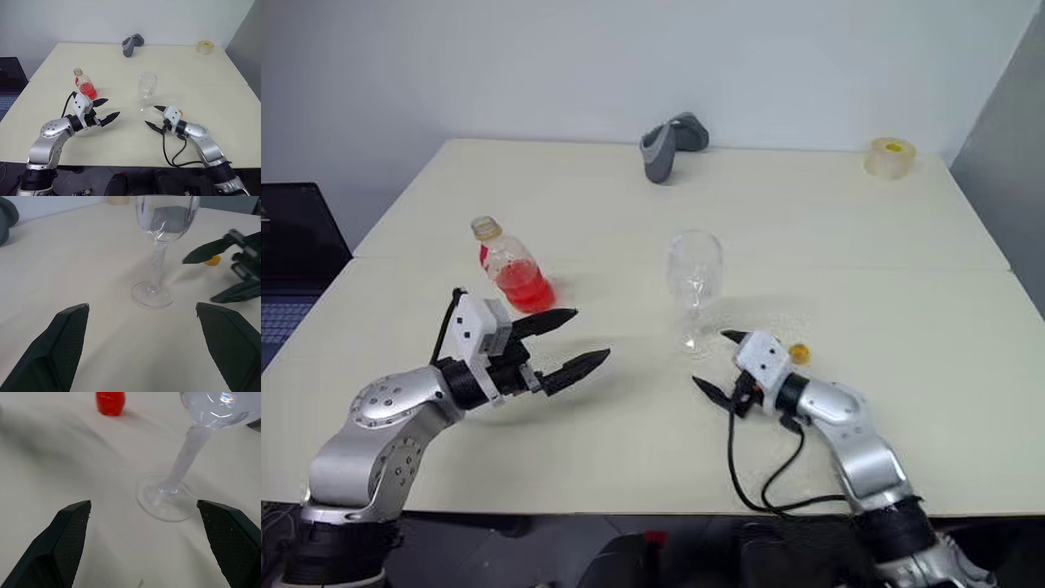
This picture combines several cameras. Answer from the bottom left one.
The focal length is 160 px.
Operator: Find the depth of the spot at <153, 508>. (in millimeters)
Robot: 175 mm
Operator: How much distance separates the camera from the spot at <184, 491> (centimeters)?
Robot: 20.1 cm
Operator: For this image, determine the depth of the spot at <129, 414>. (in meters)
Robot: 0.365 m
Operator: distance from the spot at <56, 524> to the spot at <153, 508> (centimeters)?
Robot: 12.3 cm
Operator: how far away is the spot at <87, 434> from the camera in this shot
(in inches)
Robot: 10.7 in
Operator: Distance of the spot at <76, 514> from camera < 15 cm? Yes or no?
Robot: Yes
